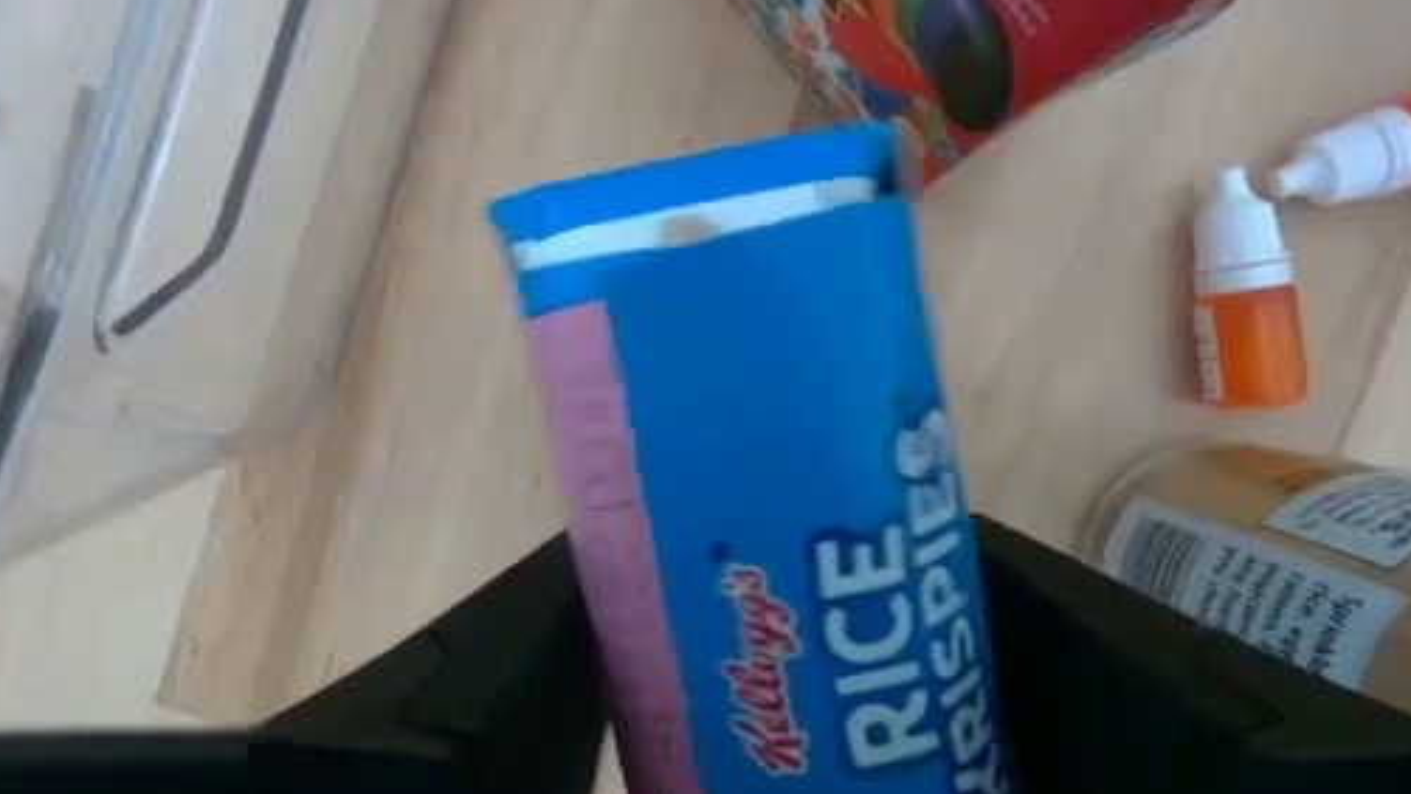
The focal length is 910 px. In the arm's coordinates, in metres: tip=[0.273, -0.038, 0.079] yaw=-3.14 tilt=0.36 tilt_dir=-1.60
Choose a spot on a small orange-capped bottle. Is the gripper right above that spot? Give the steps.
Small orange-capped bottle: pixel (1381, 153)
Going straight down, the gripper lands at: (790, 560)
Error right in the image ≈ 0.128 m
Error up in the image ≈ 0.070 m
Image right, in the arm's axes = (cos(yaw), sin(yaw)) = (cos(-3.14), sin(-3.14)) = (-1.000, -0.002)
Image up, in the arm's axes = (-sin(yaw), cos(yaw)) = (0.002, -1.000)
Move = error right * image right + error up * image up = 0.128 * (-1.000, -0.002) + 0.070 * (0.002, -1.000) = (-0.128, -0.070) m
Goal = tip + move = (0.273, -0.038) + (-0.128, -0.070) = (0.145, -0.108) m
Length of the move = sqrt((-0.128)^2 + (-0.070)^2) = 0.146 m
Lined up (within 0.02 m)? 0.146 >= 0.02, so no
